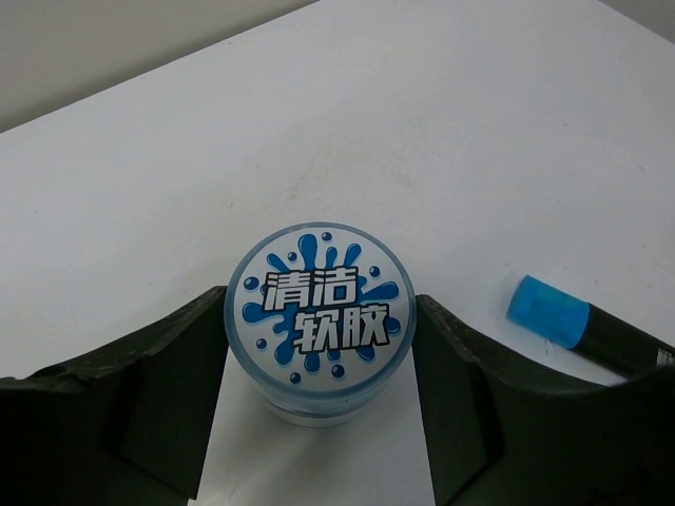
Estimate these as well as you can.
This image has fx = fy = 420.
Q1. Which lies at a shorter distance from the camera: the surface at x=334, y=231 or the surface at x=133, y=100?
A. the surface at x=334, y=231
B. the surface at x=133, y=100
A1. A. the surface at x=334, y=231

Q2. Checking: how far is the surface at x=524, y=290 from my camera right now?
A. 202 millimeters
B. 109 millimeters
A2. A. 202 millimeters

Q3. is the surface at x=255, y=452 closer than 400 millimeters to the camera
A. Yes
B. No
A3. A. Yes

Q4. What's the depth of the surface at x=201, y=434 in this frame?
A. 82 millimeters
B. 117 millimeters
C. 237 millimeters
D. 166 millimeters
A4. B. 117 millimeters

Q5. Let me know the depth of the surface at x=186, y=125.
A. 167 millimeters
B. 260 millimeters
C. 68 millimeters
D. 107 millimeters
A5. B. 260 millimeters

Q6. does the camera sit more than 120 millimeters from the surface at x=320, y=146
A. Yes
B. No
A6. A. Yes

